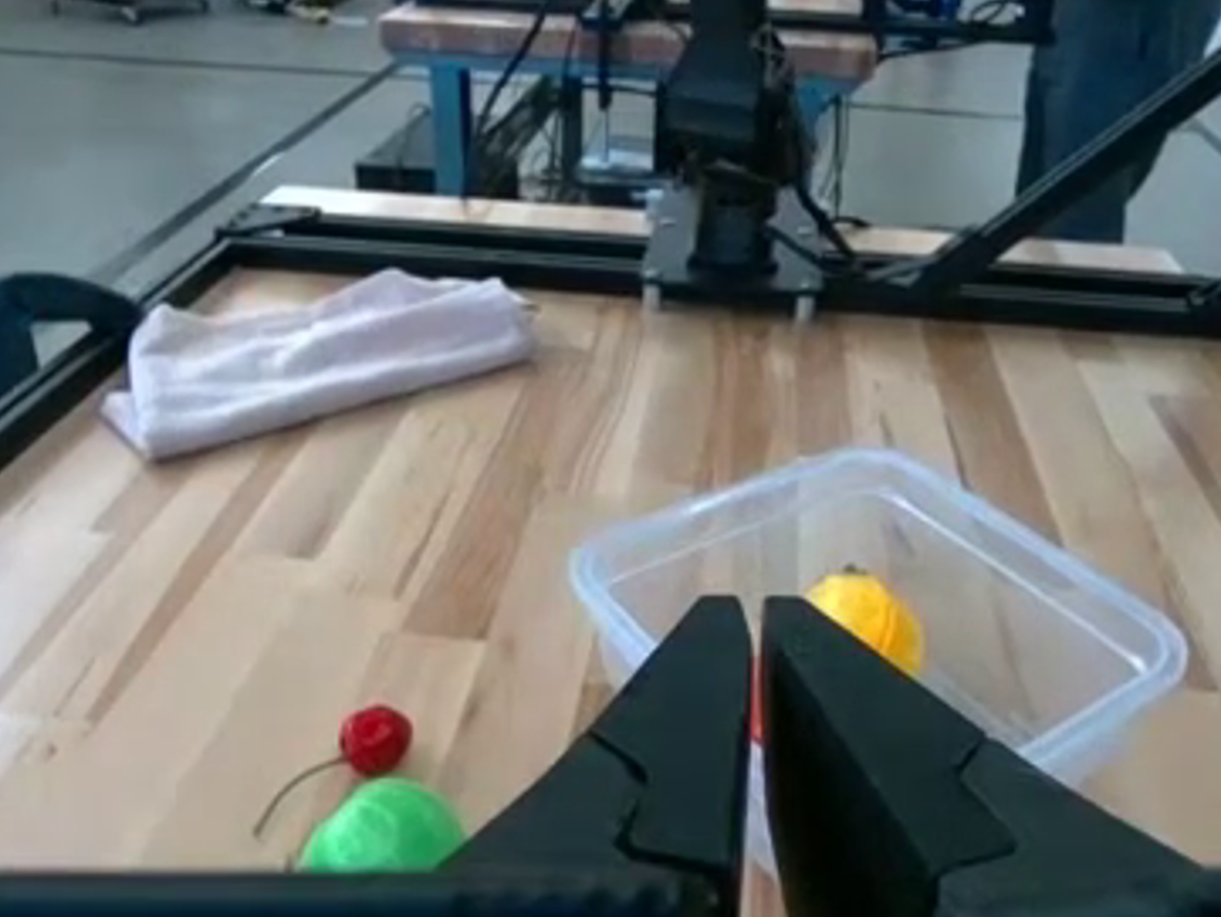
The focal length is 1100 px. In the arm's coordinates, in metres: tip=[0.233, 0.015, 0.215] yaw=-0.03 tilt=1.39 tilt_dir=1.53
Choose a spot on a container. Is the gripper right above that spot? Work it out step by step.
Container: at (1056, 654)
Going straight down, the gripper lands: below the image
Error right in the image ≈ 0.145 m
Error up in the image ≈ 0.242 m
Image right, in the arm's axes = (cos(yaw), sin(yaw)) = (cos(-0.03), sin(-0.03)) = (1.000, -0.030)
Image up, in the arm's axes = (-sin(yaw), cos(yaw)) = (0.030, 1.000)
Move = error right × image right + error up × image up = 0.145 × (1.000, -0.030) + 0.242 × (0.030, 1.000) = (0.152, 0.238) m
Goal = tip + move = (0.233, 0.015) + (0.152, 0.238) = (0.385, 0.253) m
Distance to move = √(0.152² + 0.238²) = 0.282 m
Lined up (within 0.02 m)? 0.282 ≥ 0.02, so no
